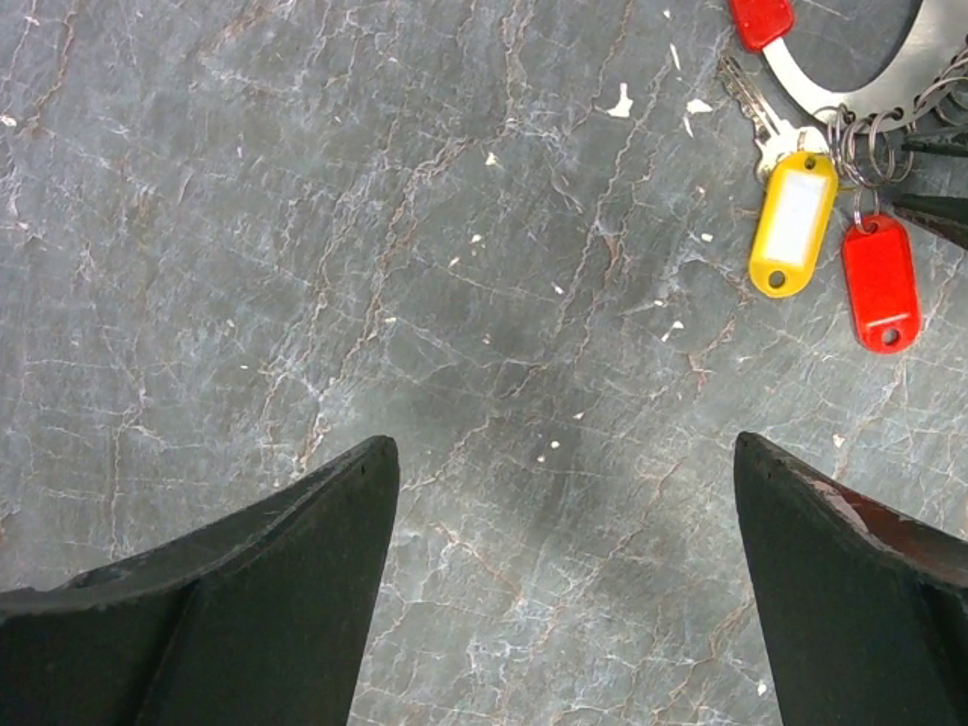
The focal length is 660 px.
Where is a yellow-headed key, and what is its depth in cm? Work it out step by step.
Pixel: (799, 188)
Opposite edges: (774, 297), (810, 154)
Size in the image = √((810 - 774)² + (297 - 154)²) = 147 px
Actual size ≈ 4.9 cm
Depth = focal length · actual size / size in the image = 660 · 4.9 / 147 = 22.0 cm
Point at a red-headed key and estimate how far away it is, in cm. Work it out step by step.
Pixel: (874, 248)
Opposite edges: (871, 217), (892, 353)
Size in the image = √((892 - 871)² + (353 - 217)²) = 138 px
Actual size ≈ 4.8 cm
Depth = focal length · actual size / size in the image = 660 · 4.8 / 138 = 23.0 cm
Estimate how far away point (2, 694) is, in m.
0.049
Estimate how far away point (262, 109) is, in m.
0.210
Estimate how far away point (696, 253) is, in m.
0.223
